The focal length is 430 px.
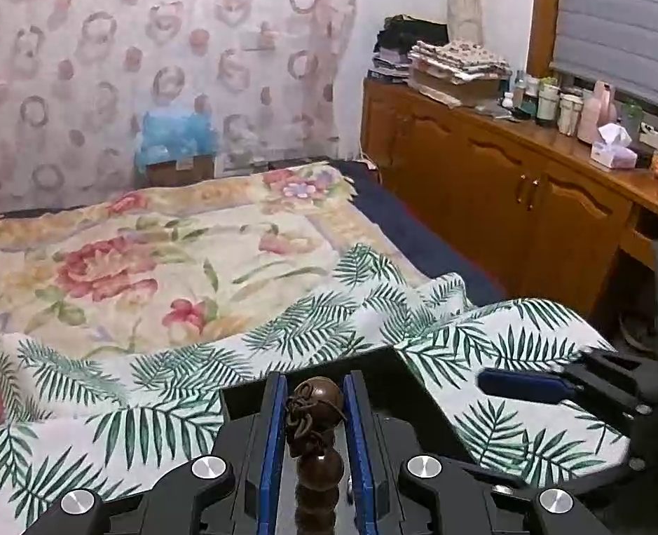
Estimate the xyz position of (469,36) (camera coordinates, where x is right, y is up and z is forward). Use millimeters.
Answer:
(680, 1105, 1779)

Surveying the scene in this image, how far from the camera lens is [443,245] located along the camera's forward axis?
113.7 centimetres

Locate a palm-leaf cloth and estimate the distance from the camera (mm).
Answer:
[51,460], 251 mm

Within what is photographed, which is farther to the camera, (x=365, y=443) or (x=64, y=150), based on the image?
(x=64, y=150)

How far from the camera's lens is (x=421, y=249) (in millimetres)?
1113

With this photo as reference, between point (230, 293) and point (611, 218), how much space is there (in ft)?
3.562

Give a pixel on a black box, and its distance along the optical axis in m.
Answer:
(240, 404), 0.265 m

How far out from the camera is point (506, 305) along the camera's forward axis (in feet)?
1.482

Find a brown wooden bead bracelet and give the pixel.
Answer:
(315, 474)

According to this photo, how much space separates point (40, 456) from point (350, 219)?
1.055 m

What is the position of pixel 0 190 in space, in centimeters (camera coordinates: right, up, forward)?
(-151.4, 36.8, 154.8)

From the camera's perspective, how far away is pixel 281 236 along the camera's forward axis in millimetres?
1122

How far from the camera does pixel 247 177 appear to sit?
140.1 centimetres

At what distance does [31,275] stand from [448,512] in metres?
1.146

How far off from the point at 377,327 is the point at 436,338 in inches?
10.44

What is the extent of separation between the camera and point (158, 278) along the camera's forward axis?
0.935m

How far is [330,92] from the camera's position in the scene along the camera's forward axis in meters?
2.050

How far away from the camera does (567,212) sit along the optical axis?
4.035 feet

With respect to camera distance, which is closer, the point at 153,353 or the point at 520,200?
the point at 153,353

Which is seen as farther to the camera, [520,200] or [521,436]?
[520,200]
